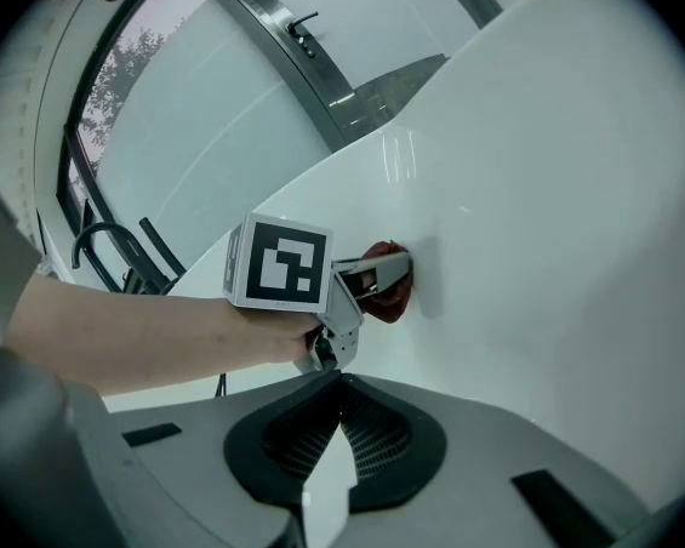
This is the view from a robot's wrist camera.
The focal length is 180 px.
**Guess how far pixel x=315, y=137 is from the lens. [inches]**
Around 24.2 in

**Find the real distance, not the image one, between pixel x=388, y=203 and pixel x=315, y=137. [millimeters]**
Around 598 mm

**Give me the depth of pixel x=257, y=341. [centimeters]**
Around 13.6 cm

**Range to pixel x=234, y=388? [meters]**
Around 0.451 m

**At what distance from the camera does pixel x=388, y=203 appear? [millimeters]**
Around 232 mm

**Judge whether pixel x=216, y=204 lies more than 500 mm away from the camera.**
Yes

